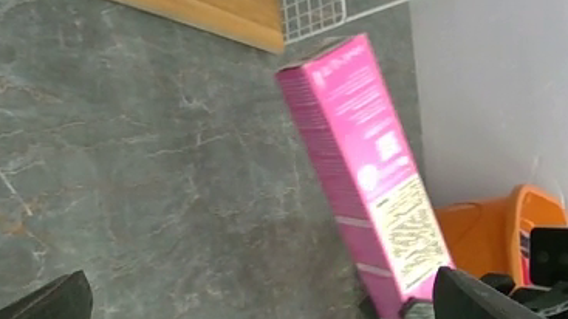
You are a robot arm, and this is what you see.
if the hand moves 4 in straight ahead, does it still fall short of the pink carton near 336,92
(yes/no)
yes
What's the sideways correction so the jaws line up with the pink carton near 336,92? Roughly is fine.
0.03 m to the right
